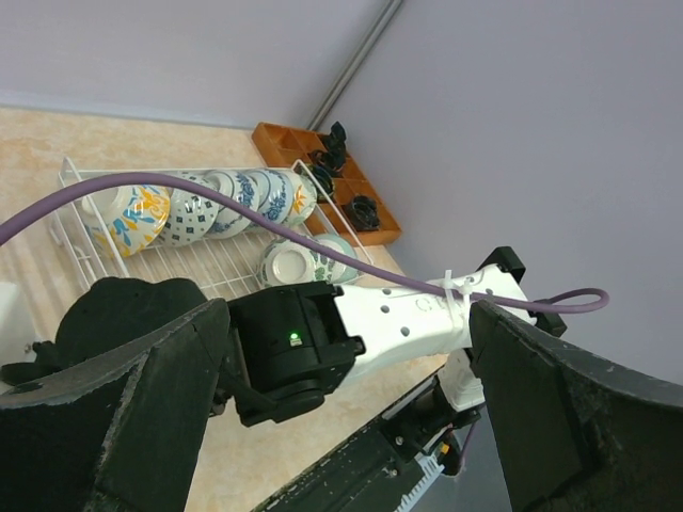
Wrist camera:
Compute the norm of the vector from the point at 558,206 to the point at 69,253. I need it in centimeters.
85.2 cm
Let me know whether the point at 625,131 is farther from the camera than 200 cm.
Nope
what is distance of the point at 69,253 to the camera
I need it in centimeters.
56.0 cm
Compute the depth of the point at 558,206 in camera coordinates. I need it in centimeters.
83.3 cm
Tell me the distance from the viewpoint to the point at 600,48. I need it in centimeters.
74.5 cm
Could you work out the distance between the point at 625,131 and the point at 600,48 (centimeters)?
15.8 cm
